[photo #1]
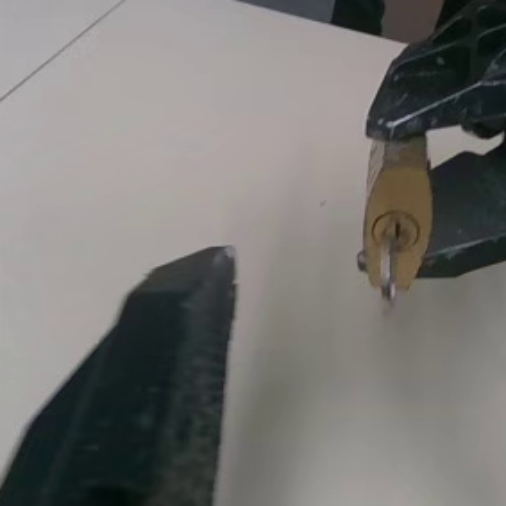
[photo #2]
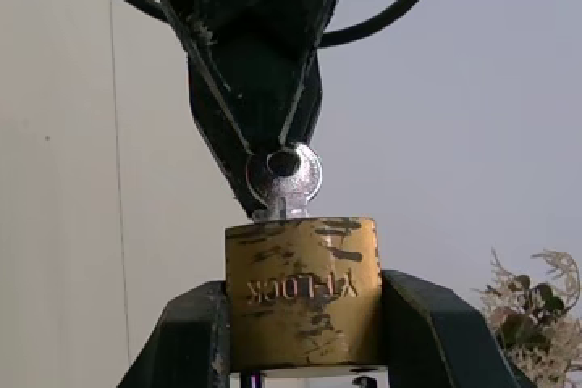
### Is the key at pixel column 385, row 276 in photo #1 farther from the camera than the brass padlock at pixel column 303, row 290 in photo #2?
yes

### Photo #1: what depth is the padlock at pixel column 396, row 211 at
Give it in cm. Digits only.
11.1

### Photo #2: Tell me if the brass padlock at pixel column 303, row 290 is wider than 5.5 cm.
no

